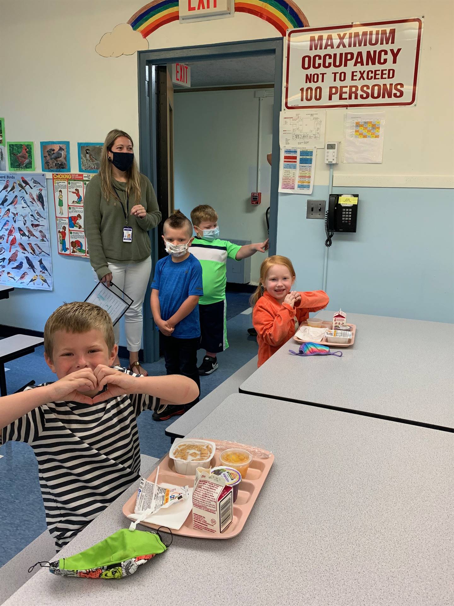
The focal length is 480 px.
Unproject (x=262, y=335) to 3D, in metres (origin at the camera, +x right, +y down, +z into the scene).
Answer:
(0.16, 0.14, 2.10)

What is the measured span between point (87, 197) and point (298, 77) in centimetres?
152

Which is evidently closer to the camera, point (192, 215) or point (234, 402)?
point (234, 402)

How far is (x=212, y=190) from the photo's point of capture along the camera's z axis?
6.55 m

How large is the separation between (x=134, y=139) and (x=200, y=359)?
1734 millimetres

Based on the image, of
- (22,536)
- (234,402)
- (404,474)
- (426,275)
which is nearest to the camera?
(404,474)

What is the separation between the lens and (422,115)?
2682mm

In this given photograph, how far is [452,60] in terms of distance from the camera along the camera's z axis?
2.57 m

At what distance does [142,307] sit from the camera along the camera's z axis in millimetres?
3594

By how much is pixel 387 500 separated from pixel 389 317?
1630 millimetres

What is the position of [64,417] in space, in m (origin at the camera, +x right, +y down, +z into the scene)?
(-0.38, 0.27, 1.13)

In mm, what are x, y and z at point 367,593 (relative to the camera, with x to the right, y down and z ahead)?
(216, 447, 741)

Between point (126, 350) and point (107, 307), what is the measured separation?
67 centimetres

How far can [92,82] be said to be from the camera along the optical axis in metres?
3.45

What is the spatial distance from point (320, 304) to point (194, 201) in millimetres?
4650

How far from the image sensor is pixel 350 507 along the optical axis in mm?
944

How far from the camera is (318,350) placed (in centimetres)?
185

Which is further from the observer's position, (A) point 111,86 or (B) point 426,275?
(A) point 111,86

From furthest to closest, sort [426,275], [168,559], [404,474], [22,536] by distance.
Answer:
[426,275] > [22,536] > [404,474] > [168,559]

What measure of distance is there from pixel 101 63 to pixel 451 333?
291cm

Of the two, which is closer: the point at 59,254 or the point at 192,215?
the point at 192,215

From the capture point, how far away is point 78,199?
3.68 m

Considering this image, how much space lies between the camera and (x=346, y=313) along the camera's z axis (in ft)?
8.36
